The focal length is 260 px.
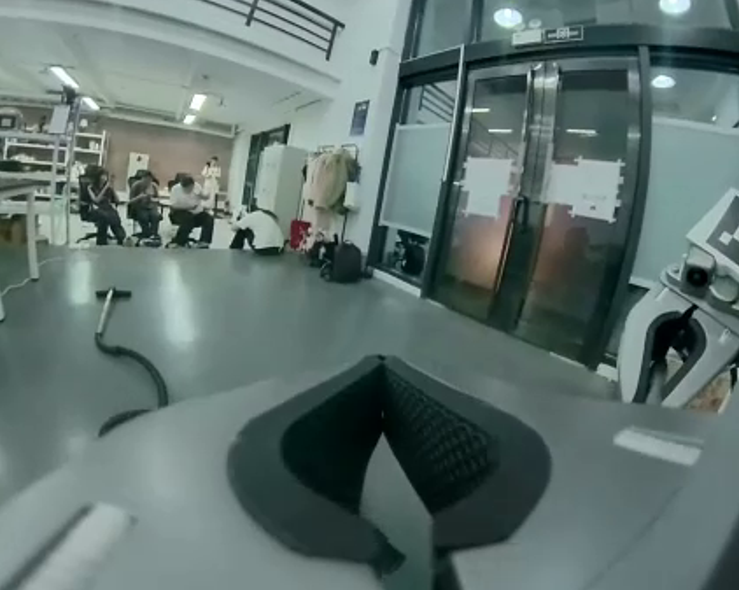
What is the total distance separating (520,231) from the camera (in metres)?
2.058

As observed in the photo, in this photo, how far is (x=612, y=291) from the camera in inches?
62.76

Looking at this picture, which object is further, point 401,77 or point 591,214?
point 401,77

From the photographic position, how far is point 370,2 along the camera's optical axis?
92.75 inches

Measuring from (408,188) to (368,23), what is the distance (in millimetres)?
2566

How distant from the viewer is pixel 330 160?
9.072 feet

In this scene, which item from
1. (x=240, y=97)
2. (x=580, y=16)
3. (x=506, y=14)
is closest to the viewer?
(x=580, y=16)

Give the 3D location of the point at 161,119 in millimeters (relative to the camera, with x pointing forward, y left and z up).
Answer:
(5318, 6051, 4567)

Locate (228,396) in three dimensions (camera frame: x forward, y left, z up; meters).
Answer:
(1.061, 0.585, -0.447)

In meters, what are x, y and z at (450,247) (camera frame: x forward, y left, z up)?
(2.630, -0.843, 0.470)

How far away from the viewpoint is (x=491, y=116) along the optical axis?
6.500ft

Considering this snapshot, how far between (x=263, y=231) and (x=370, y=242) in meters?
1.432

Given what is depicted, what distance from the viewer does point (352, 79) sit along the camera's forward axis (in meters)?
2.853

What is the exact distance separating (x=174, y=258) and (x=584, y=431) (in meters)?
3.815

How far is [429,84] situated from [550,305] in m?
2.767

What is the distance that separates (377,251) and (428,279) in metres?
0.940

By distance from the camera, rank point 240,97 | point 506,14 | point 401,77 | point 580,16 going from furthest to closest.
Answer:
point 240,97, point 401,77, point 506,14, point 580,16

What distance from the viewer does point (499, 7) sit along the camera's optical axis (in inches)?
62.24

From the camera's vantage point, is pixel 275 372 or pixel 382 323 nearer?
pixel 275 372

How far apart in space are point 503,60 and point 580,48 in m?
0.755

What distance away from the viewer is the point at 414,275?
3137mm

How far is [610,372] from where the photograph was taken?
1.627 m

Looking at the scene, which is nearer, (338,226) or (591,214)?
(591,214)
